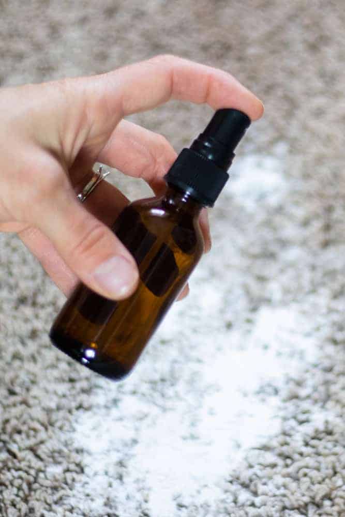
Please report the distance between the lens and the point at (242, 404). (Unit: centimeters) A rough figure will do. Reply in plain English.
Measured from the camera, the point at (242, 404) is 43 cm away.
distance from camera to the brown bottle at (153, 256) in centimeters? A rough figure will do. Reply in plain English.
In camera coordinates, the brown bottle at (153, 256) has a depth of 32 cm.
What distance separates the silver ring from the camera in centimeters? A rough figure will do. Reply in plain English.
The image puts the silver ring at a depth of 39 cm.
Tell me how far it is between the brown bottle at (153, 256) and the silver ring at (92, 183). (Unit: centimeters) A rough figure will do. Reply in plain English.
The silver ring at (92, 183) lies at a distance from the brown bottle at (153, 256) of about 9 cm.
What's the distance from my viewpoint to the black spray nozzle at (209, 157) in centimeters? A rough figure will do. Reply in plain English.
The camera is separated from the black spray nozzle at (209, 157) by 32 cm.
Is the point at (336, 175) nearer the camera than the point at (187, 156), or is it the reverse? Reply in plain English.
Comparing the point at (336, 175) and the point at (187, 156), the smaller distance from the camera belongs to the point at (187, 156).
Work out how far the point at (101, 207) is from the camera's viewpoint. (Unit: centimeters) A rough figure will do. Reply in plain English.
The image puts the point at (101, 207) at a depth of 40 cm.
